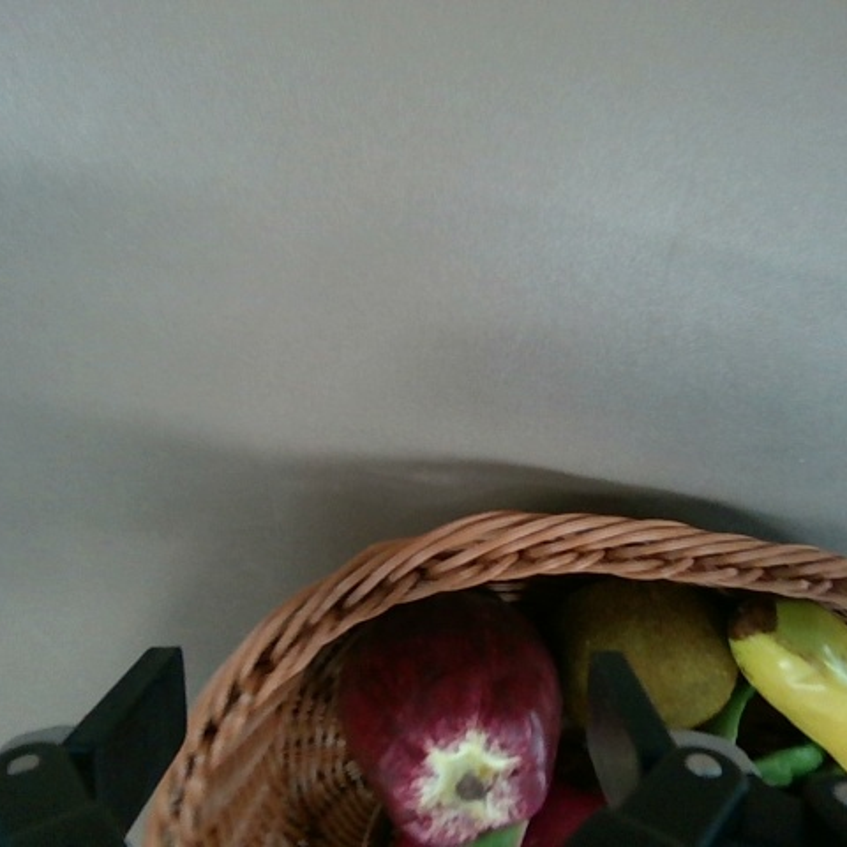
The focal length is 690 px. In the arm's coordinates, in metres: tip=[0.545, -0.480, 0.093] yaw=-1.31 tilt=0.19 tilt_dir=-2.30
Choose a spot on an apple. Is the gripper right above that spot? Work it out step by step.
Apple: pixel (450, 740)
Spot straight below the gripper: (374, 533)
Offset right in the image ≈ 0.017 m
Offset up in the image ≈ -0.027 m
Image right, in the arm's axes = (cos(yaw), sin(yaw)) = (cos(-1.31), sin(-1.31)) = (0.258, -0.966)
Image up, in the arm's axes = (-sin(yaw), cos(yaw)) = (0.966, 0.258)
Move = offset right · image right + offset up · image up = 0.017 · (0.258, -0.966) + (-0.027) · (0.966, 0.258) = (-0.022, -0.023) m
New position = tip + move = (0.545, -0.480) + (-0.022, -0.023) = (0.523, -0.503) m
Distance to move = √((-0.022)² + (-0.023)²) = 0.032 m
Lined up (within 0.02 m)? 0.032 ≥ 0.02, so no
